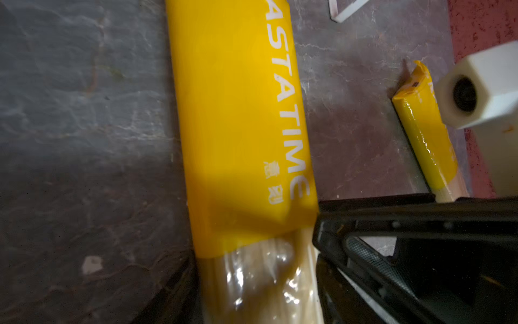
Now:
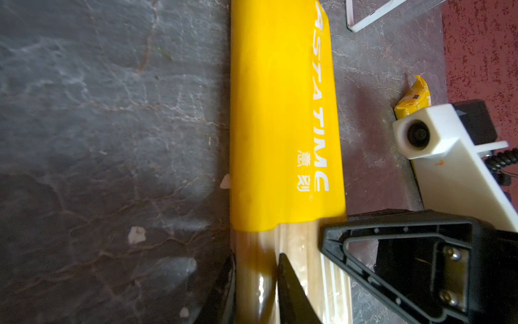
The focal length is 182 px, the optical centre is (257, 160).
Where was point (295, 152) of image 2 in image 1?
[261, 163]
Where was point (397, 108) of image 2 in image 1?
[395, 99]
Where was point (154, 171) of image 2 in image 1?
[109, 196]
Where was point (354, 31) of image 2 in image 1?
[338, 21]
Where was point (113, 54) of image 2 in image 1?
[56, 79]
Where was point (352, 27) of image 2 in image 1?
[336, 17]
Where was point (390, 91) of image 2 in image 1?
[386, 80]
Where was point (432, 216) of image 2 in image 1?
moved
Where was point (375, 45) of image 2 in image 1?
[365, 34]
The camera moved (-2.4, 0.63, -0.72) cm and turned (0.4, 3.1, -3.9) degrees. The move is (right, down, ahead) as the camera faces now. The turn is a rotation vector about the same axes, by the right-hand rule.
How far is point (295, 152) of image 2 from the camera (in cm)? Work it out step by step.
Match in image 1: (261, 163)
Lens distortion: small
Without the rotation = (261, 163) rotated by (-0.4, -3.1, 3.9) degrees = (251, 164)
Disparity in x = 251 - 295 = -44 px
Pixels from centre = 251 - 257 = -6 px
Depth = (focal length * move right - pixels from centre * move ahead) / disparity = (182 * (-2.4) - (-6) * (-0.72)) / (-44) = (-436.8 - 4.32) / (-44) = -441.12 / (-44) = 10.0 cm
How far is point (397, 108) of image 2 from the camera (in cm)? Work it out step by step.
Match in image 1: (395, 99)
Lens distortion: small
Without the rotation = (395, 99) rotated by (-0.4, -3.1, 3.9) degrees = (383, 112)
Disparity in x = 383 - 397 = -14 px
Pixels from centre = 383 - 257 = 126 px
Depth = (focal length * move right - pixels from centre * move ahead) / disparity = (182 * (-2.4) - 126 * (-0.72)) / (-14) = (-436.8 - (-90.72)) / (-14) = -346.08 / (-14) = 24.7 cm
